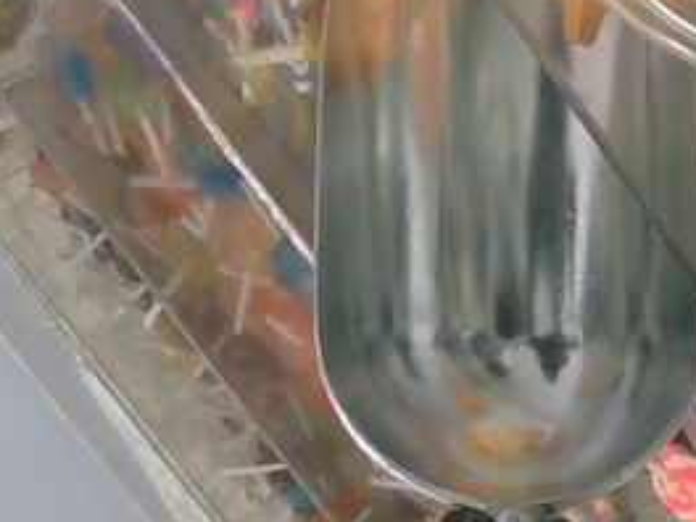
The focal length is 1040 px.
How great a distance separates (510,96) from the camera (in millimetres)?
146

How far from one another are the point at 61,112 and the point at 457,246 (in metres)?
0.25

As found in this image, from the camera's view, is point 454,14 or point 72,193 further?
point 72,193

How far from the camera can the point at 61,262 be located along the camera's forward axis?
0.42 m

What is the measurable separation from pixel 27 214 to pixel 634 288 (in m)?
0.32

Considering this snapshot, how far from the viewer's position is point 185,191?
34.1 centimetres

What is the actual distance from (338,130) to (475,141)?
0.02 metres

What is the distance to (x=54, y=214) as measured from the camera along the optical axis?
41.6 centimetres

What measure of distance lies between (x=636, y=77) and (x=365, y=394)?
0.191ft

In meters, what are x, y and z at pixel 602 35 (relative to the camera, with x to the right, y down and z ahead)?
(0.035, -0.031, 0.144)

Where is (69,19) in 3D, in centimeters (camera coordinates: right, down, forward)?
(-7.8, -6.8, 32.5)

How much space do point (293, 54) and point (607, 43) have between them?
0.433 ft

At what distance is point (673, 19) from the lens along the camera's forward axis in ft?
0.45

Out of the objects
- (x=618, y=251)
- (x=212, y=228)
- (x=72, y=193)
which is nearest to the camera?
(x=618, y=251)

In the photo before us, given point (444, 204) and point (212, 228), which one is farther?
point (212, 228)

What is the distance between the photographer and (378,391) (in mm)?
146

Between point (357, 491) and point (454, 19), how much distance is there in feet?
0.83

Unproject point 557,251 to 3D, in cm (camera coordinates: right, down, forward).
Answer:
(2.9, -0.1, 14.2)

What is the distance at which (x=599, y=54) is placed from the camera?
0.14m

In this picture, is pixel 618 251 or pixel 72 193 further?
pixel 72 193

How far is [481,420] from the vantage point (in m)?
0.14

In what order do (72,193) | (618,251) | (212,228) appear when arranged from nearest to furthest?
1. (618,251)
2. (212,228)
3. (72,193)

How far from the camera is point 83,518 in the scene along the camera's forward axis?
0.61m
